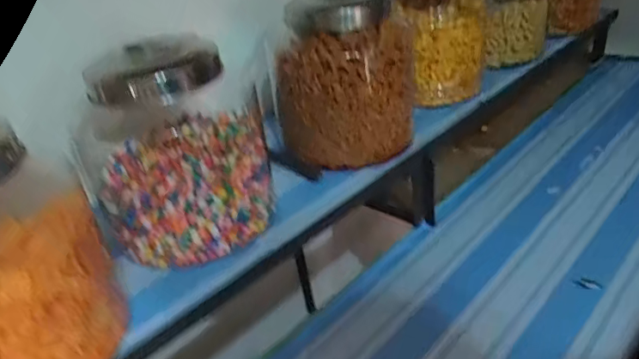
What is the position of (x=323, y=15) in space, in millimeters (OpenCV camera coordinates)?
(6, -272, 837)

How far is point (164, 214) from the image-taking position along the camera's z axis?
0.69m

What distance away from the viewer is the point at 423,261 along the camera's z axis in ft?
3.21

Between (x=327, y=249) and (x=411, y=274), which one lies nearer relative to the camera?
(x=411, y=274)

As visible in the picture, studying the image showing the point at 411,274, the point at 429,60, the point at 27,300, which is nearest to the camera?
the point at 27,300

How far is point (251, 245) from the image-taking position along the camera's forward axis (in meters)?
0.76

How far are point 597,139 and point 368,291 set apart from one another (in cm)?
67.1

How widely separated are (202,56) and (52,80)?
69.0 cm

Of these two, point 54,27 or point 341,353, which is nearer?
point 341,353

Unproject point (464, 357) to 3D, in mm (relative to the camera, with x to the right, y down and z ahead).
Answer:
(206, 254, 720)

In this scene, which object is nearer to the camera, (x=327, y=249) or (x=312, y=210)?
(x=312, y=210)

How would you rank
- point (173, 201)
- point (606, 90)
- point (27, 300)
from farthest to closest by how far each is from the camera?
point (606, 90), point (173, 201), point (27, 300)

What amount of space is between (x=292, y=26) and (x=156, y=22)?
1.191 ft

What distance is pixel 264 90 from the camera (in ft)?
3.21

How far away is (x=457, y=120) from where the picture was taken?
3.764 ft

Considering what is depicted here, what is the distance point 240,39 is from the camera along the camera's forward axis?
97.9 centimetres

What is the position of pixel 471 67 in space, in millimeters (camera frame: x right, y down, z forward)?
(357, -264, 1190)

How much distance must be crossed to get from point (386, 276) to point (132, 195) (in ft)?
1.59

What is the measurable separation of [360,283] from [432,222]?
190 millimetres

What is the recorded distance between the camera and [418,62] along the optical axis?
106.3 centimetres

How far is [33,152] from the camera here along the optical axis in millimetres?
1280

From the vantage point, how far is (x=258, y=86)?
39.08 inches

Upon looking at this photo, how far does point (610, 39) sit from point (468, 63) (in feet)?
2.39
